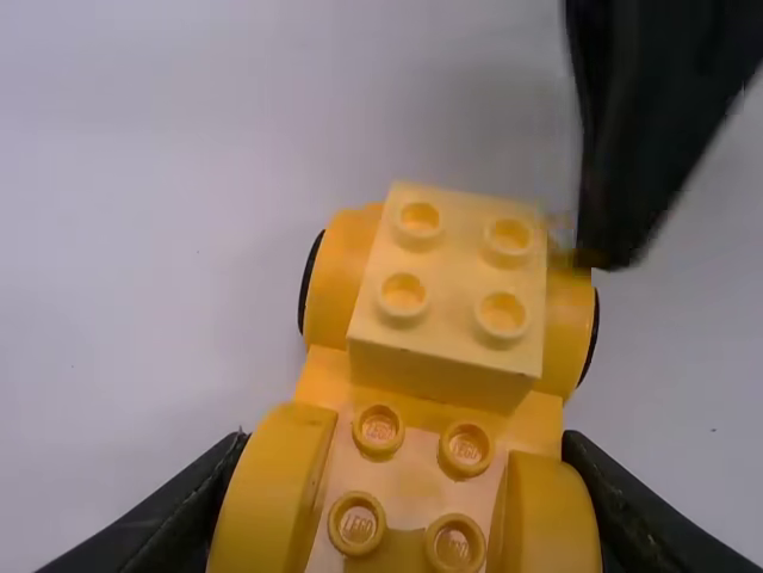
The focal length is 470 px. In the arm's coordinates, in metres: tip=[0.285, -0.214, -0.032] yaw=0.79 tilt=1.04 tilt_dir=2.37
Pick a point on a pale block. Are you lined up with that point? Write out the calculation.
Pale block: at (447, 287)
Spot straight below the gripper: (394, 460)
Gap right in the image ≈ 0.009 m
Gap up in the image ≈ 0.018 m
Image right, in the arm's axes = (cos(yaw), sin(yaw)) = (cos(0.79), sin(0.79)) = (0.704, 0.710)
Image up, in the arm's axes = (-sin(yaw), cos(yaw)) = (-0.710, 0.704)
Move = gap right · image right + gap up · image up = 0.009 · (0.704, 0.710) + 0.018 · (-0.710, 0.704) = (-0.006, 0.019) m
New position = tip + move = (0.285, -0.214) + (-0.006, 0.019) = (0.279, -0.195) m
Length of the move = √((-0.006)² + 0.019²) = 0.01992 m
Lined up (within 0.02 m)? 0.01992 < 0.02, so yes
